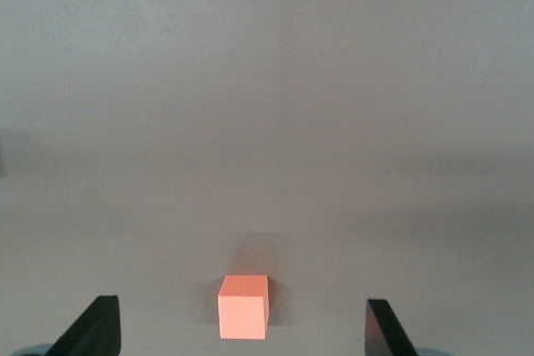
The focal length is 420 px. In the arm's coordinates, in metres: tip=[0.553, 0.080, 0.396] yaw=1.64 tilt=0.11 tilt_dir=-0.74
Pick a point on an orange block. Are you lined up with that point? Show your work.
Orange block: at (244, 307)
Where the gripper would land: (286, 142)
Error right in the picture ≈ -0.055 m
Error up in the picture ≈ -0.212 m
Picture right, in the arm's axes = (cos(yaw), sin(yaw)) = (cos(1.64), sin(1.64)) = (-0.069, 0.998)
Picture up, in the arm's axes = (-sin(yaw), cos(yaw)) = (-0.998, -0.069)
Move = error right * picture right + error up * picture up = -0.055 * (-0.069, 0.998) + (-0.212) * (-0.998, -0.069) = (0.215, -0.040) m
Target = tip + move = (0.553, 0.080) + (0.215, -0.040) = (0.768, 0.040) m
Length of the move = sqrt(0.215^2 + (-0.040)^2) = 0.219 m
Lined up (within 0.02 m)? 0.219 >= 0.02, so no
